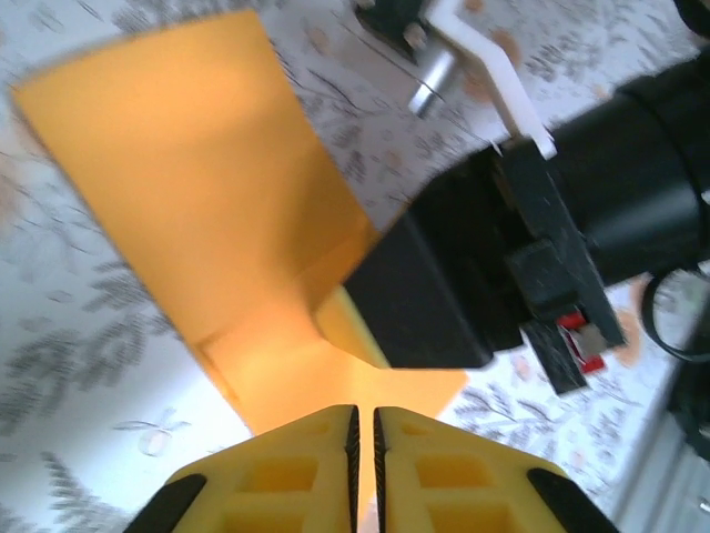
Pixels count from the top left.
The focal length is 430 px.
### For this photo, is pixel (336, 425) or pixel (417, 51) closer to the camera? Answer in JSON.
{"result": "pixel (336, 425)"}

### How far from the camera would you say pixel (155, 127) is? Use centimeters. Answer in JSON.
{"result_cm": 16.5}

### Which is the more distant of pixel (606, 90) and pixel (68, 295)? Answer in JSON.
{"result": "pixel (606, 90)"}

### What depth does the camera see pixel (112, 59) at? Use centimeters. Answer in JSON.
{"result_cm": 16.1}

